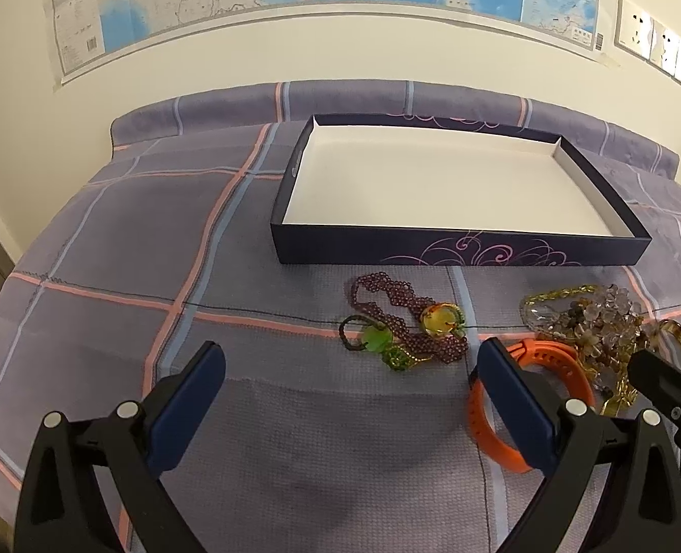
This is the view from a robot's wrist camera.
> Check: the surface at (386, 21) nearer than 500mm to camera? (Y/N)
Y
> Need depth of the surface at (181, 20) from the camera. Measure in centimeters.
~28.6cm
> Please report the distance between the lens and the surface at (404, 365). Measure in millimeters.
~146mm
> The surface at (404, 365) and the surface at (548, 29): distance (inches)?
~18.2in
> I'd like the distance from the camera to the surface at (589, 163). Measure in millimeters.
~236mm
